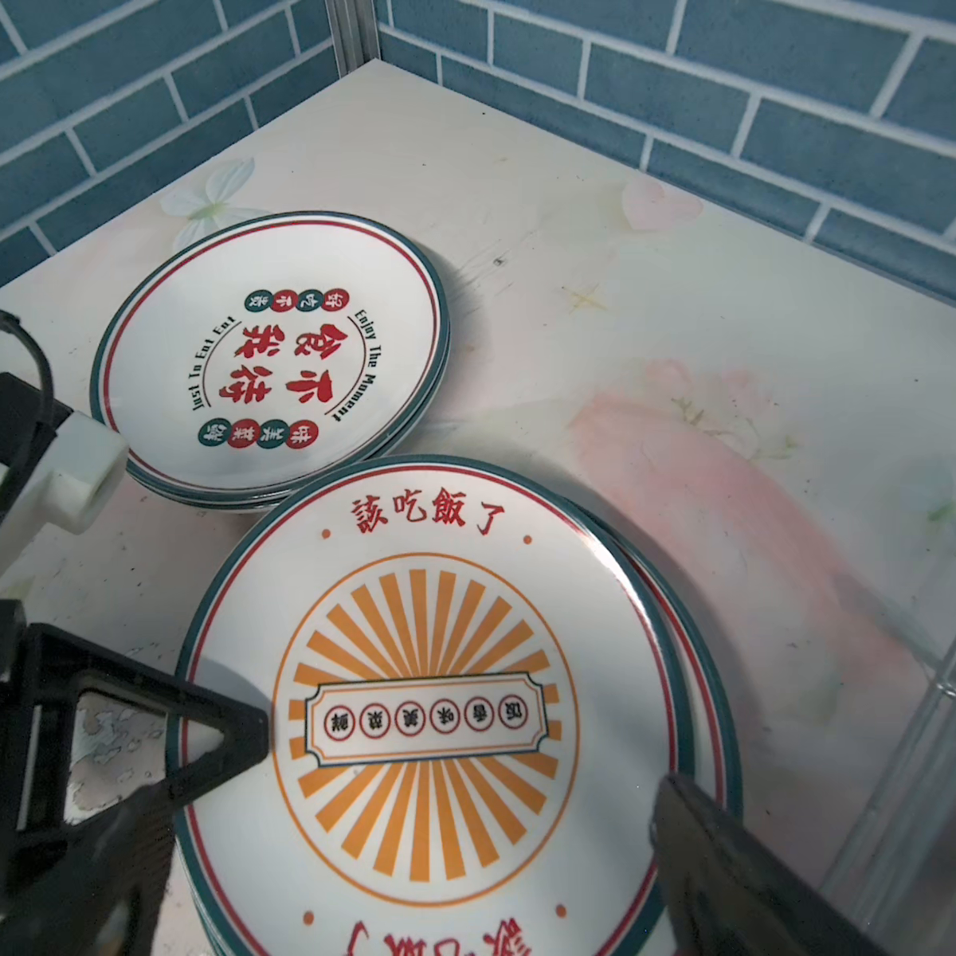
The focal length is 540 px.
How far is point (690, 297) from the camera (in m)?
0.31
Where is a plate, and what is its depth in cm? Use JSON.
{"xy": [429, 612], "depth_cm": 22.4}
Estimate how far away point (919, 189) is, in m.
0.29
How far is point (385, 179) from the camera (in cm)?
40.9
